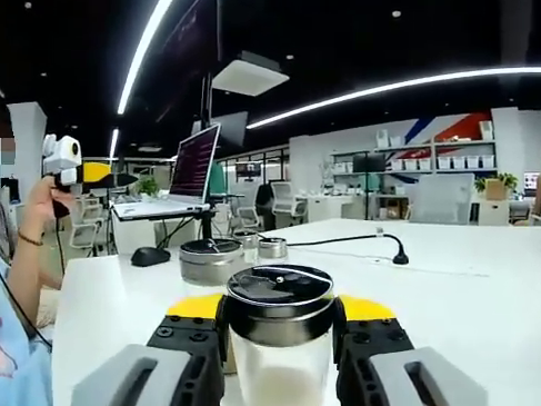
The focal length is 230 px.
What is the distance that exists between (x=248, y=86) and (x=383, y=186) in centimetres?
362.0

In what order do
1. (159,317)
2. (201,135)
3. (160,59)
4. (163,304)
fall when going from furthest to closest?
1. (160,59)
2. (201,135)
3. (163,304)
4. (159,317)

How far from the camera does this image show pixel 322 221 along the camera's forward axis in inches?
44.58

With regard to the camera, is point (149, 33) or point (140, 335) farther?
point (149, 33)

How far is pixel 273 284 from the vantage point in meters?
0.102

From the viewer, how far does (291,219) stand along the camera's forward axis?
404.9cm

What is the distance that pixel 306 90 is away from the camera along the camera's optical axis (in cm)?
388.7

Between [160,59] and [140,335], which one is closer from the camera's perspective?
[140,335]

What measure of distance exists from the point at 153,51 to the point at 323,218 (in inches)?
137.71

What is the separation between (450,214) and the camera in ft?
3.514

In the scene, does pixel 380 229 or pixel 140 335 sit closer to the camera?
pixel 140 335

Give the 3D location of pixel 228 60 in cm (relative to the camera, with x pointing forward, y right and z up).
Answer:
(262.1, -57.3, 184.2)

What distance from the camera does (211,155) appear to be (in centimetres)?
65.2

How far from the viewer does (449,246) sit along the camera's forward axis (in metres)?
0.508

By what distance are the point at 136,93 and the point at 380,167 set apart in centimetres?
453.1

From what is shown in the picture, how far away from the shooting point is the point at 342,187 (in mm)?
5055

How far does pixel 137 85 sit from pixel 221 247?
13.988 feet

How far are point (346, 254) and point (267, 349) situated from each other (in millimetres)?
511

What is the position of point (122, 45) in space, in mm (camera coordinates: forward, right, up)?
(2074, -1967, 2005)

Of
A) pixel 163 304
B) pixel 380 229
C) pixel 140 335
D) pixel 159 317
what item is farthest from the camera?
pixel 380 229

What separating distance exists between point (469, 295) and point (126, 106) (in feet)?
17.108

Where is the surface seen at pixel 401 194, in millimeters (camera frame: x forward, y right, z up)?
(4460, 2794, 167)

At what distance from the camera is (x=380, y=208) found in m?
4.891
